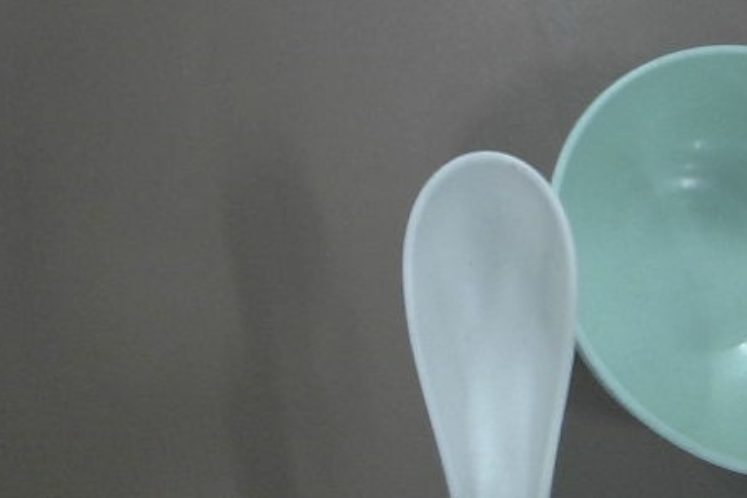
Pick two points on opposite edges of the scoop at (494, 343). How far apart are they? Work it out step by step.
Real size ≈ 3.6 cm
Opposite edges: (411, 343), (573, 343)
Size in the image = 573 − 411 = 162 px
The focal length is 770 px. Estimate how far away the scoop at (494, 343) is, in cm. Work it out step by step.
Depth = focal length × real size / size in the image = 770 × 3.6 / 162 = 17.1 cm
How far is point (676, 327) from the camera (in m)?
0.272
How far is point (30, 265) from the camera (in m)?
0.273
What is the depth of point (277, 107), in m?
0.302
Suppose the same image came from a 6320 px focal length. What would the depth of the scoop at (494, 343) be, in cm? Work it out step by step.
Depth = focal length × real size / size in the image = 6320 × 3.6 / 162 = 140.4 cm
